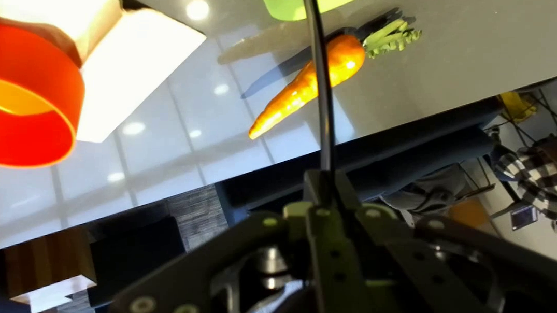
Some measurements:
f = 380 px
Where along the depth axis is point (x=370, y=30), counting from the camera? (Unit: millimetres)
397 mm
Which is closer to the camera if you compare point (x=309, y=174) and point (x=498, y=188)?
point (x=309, y=174)
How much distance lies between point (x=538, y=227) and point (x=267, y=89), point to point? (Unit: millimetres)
4675 mm
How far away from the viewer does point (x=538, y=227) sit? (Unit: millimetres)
4123 mm
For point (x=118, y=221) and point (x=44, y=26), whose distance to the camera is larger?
point (x=118, y=221)
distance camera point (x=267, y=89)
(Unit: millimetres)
415 mm
